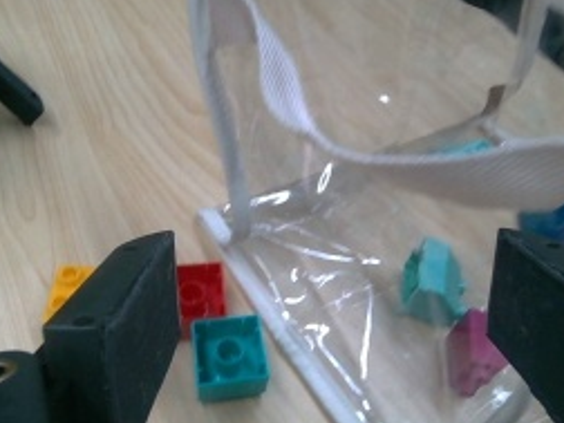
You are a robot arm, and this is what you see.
So the gripper opens to 0.07 meters. Is the teal block at (231, 368) narrow enough for it?
[a] No [b] Yes
b

Which way does the bag at (430, 99) need to move relative to the camera to reach the teal block at (231, 368), farther or closer?
[a] closer [b] farther
a

For the teal block at (231, 368), the stationary target, which direction must the bag at (430, 99) be moved horizontally in the image?
[a] left [b] right
a

To reach the bag at (430, 99), which vertical direction in the picture must the teal block at (231, 368) travel?
[a] up [b] down
a

